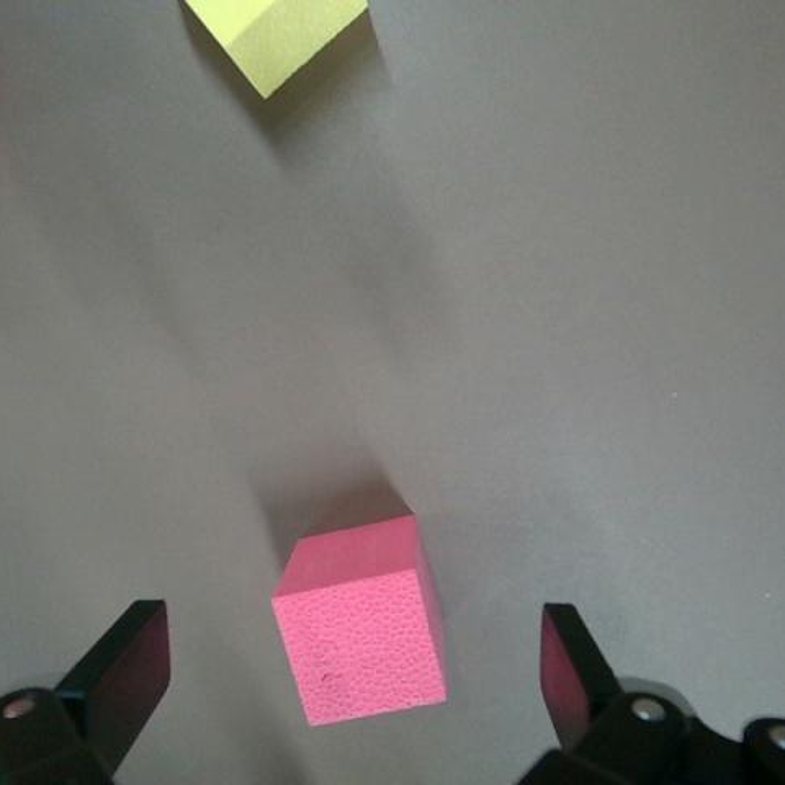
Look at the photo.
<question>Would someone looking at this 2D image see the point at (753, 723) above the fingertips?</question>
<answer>No.</answer>
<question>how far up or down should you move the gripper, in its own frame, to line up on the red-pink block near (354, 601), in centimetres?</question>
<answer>Shift 2.7 centimetres down.</answer>
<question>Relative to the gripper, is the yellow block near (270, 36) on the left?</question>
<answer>Yes.</answer>
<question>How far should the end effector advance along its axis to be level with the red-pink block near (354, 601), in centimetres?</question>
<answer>Around 8.9 centimetres to go.</answer>
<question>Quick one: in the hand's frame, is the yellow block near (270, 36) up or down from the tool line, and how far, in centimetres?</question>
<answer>It's 19.2 centimetres up in the gripper's frame.</answer>
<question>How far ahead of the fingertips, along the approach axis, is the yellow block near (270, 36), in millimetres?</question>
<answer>89 millimetres in the pointing direction.</answer>
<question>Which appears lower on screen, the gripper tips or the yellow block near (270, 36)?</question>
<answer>The gripper tips are lower in the picture.</answer>
